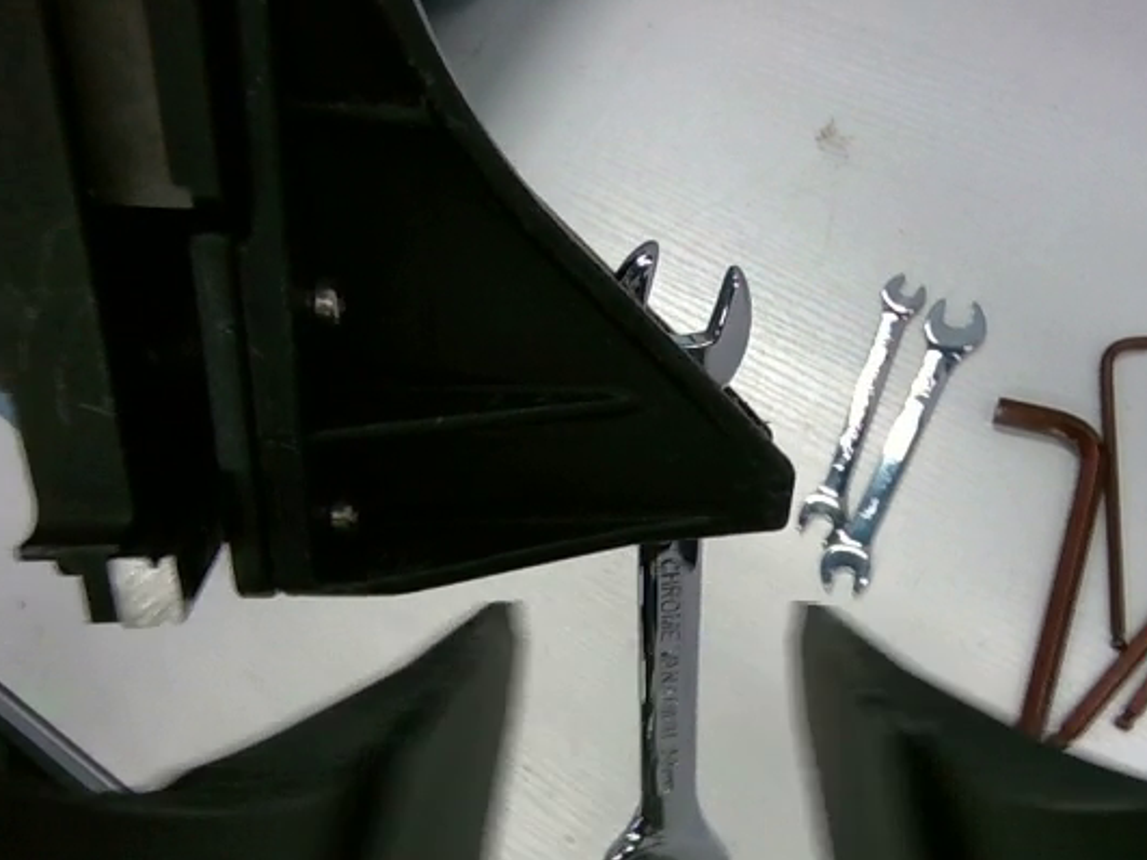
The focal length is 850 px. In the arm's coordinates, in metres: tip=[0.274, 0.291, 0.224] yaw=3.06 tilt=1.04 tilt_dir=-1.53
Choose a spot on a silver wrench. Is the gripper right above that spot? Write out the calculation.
Silver wrench: at (675, 722)
Spot straight below the gripper: (660, 622)
Offset right in the picture ≈ 0.000 m
Offset up in the picture ≈ -0.018 m
Picture right, in the arm's axes = (cos(yaw), sin(yaw)) = (cos(3.06), sin(3.06)) = (-0.997, 0.082)
Picture up, in the arm's axes = (-sin(yaw), cos(yaw)) = (-0.082, -0.997)
Move = offset right · picture right + offset up · picture up = 0.000 · (-0.997, 0.082) + (-0.018) · (-0.082, -0.997) = (0.001, 0.018) m
Target = tip + move = (0.274, 0.291) + (0.001, 0.018) = (0.275, 0.309) m
Length of the move = √(0.001² + 0.018²) = 0.018 m
Lined up (within 0.02 m)? 0.018 < 0.02, so yes
